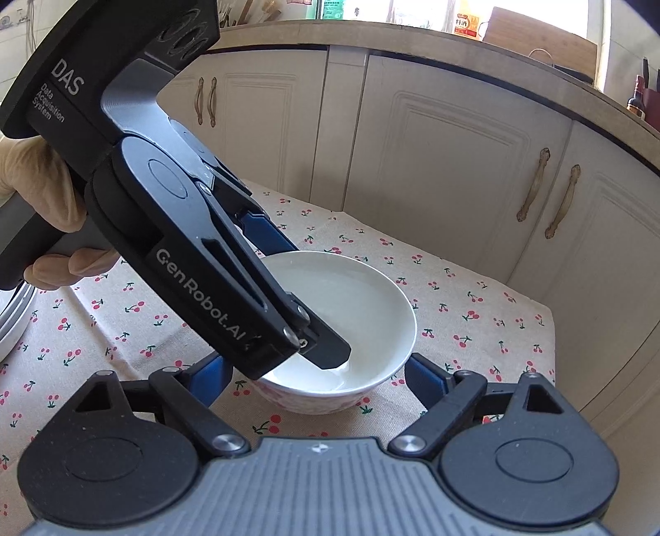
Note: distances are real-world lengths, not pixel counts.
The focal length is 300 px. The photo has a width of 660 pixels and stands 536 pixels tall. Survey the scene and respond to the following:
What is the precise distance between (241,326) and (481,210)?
531 mm

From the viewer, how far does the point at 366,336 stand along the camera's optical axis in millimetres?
179

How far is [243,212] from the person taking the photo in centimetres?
18.3

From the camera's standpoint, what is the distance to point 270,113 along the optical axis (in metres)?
0.623

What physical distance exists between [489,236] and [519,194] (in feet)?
0.333

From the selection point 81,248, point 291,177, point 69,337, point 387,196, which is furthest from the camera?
point 291,177

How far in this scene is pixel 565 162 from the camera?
1.151 ft

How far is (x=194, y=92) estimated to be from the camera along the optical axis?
2.311ft

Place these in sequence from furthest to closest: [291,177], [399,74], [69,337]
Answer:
[291,177]
[399,74]
[69,337]

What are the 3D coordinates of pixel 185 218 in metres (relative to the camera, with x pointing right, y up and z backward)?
(-0.035, 0.017, -0.075)

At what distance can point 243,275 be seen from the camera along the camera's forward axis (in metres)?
0.086

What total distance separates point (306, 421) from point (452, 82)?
529 mm

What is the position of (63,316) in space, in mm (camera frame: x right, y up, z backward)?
(-222, -29, -197)

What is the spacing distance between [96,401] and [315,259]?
15.0cm

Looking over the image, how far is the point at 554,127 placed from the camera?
13.33 inches

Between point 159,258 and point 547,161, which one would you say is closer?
point 159,258

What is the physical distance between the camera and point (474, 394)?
7.8cm

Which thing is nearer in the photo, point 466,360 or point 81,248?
point 81,248

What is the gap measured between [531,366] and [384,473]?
0.238 meters

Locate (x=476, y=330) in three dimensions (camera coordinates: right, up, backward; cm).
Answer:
(13.6, -4.2, -24.0)

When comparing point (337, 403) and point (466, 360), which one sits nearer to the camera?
point (337, 403)

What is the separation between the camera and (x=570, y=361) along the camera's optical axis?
490mm

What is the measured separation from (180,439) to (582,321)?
0.679 meters
